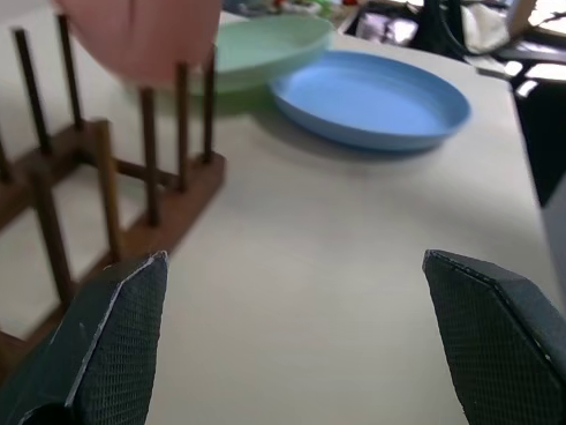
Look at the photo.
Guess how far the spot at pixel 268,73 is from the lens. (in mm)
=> 410 millimeters.
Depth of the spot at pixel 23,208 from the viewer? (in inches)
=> 11 inches.
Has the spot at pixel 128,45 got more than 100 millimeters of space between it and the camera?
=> yep
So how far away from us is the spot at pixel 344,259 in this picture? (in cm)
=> I'd estimate 29 centimeters.
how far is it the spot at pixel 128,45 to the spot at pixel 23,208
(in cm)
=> It's about 12 centimeters.
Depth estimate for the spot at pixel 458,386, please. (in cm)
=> 9 centimeters.
